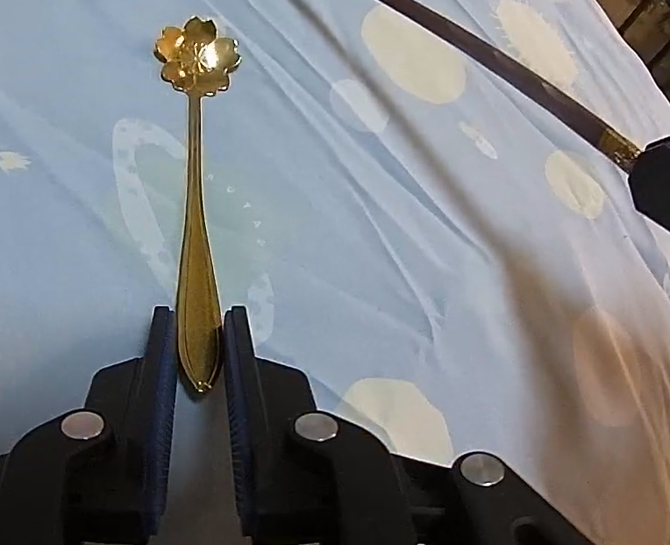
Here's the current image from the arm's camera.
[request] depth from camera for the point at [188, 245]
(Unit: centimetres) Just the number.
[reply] 14.1
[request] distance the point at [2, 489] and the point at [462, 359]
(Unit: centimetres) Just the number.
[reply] 13.4
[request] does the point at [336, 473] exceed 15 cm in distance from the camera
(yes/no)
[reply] No.
